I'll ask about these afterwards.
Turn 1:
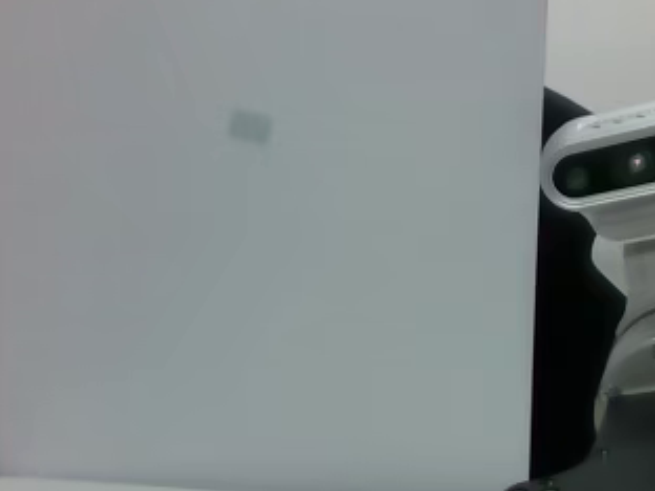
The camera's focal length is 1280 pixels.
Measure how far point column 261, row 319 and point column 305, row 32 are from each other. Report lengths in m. About 0.211 metres, straight-line.
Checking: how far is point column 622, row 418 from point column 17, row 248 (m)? They're about 0.614 metres apart.
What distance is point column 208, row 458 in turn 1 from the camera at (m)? Depth: 0.962 metres.
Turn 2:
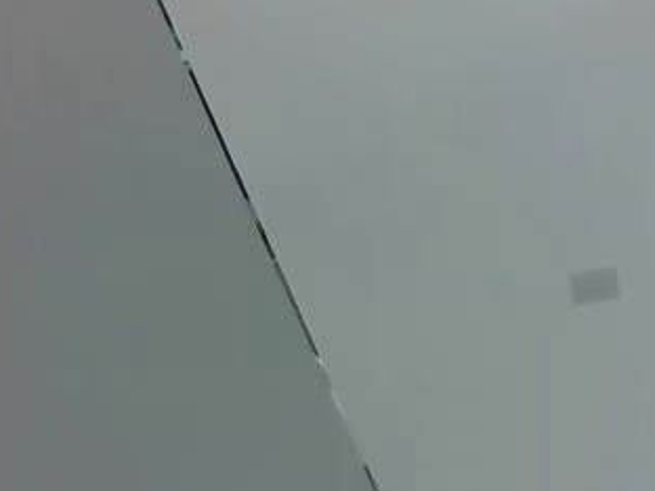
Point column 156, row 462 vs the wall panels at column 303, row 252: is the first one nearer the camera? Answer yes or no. yes
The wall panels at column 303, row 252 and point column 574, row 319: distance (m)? It's about 0.202 metres.
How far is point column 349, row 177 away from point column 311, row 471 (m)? Roughly 0.212 metres in a straight line.
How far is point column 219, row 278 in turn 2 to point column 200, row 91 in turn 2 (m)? Looks like 0.161 metres.
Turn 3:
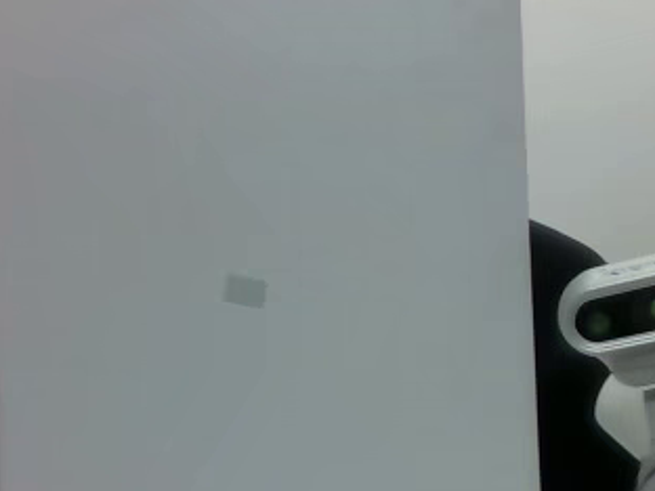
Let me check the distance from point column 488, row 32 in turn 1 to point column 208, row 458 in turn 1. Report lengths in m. Straight line: 0.372 metres.
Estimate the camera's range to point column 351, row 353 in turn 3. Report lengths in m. About 0.932 metres.
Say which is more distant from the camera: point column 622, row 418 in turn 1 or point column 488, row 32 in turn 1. Point column 488, row 32 in turn 1 is farther.
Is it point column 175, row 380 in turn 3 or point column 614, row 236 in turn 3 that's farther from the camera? My answer is point column 614, row 236 in turn 3.
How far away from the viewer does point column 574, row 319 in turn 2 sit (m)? 0.871 metres or so.
